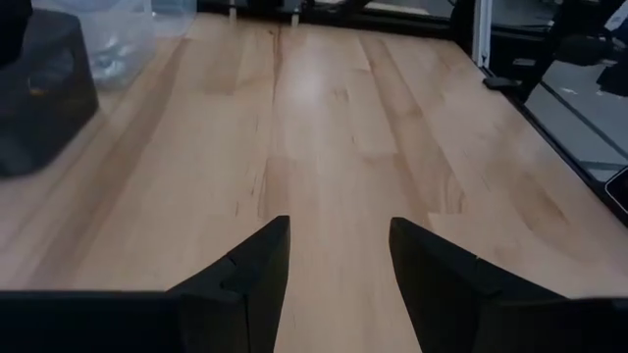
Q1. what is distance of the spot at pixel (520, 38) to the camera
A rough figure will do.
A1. Roughly 24 in from the viewpoint.

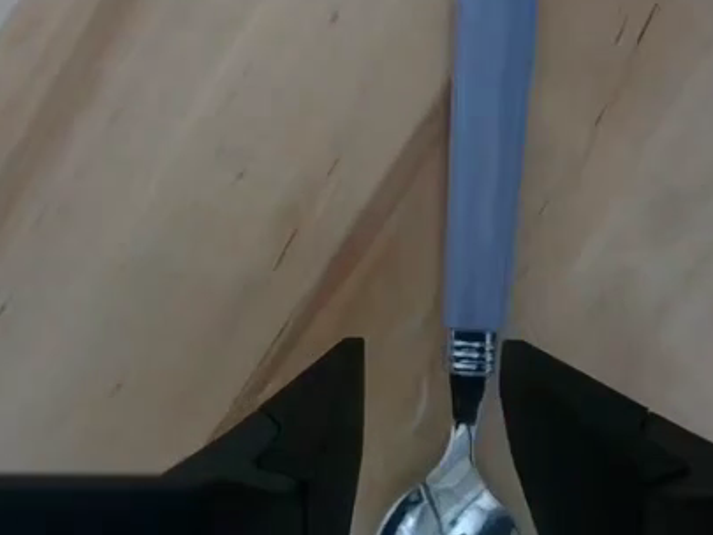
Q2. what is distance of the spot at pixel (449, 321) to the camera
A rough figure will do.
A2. Roughly 5 in from the viewpoint.

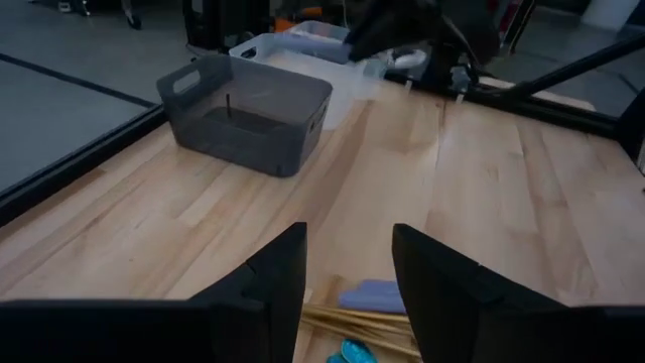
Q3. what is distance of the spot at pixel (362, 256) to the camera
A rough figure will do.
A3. Roughly 13 in from the viewpoint.

